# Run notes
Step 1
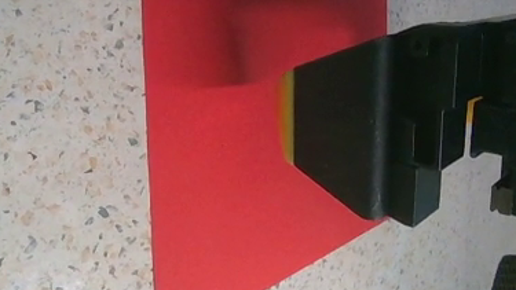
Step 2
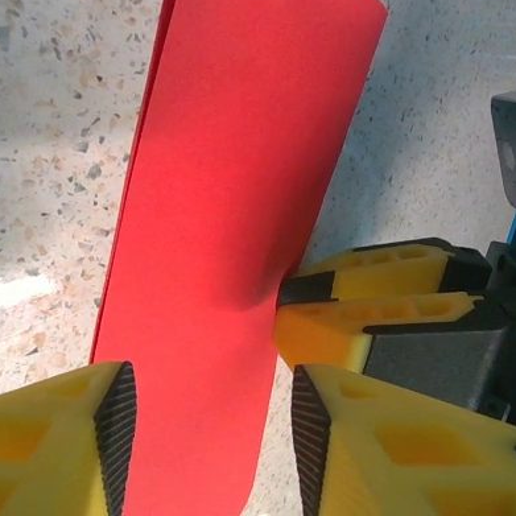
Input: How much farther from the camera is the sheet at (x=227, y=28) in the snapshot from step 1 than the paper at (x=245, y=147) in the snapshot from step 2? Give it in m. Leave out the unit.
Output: 0.072
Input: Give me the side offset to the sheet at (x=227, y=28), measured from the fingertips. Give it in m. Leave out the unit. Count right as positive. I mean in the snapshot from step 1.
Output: -0.004
